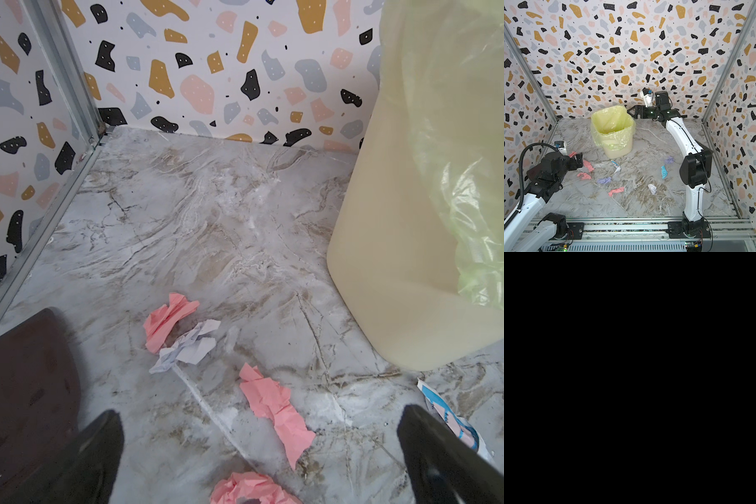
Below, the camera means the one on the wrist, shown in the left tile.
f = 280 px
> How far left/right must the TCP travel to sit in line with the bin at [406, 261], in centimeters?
right 11.7 centimeters
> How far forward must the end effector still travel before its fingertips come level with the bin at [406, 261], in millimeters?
135 millimeters
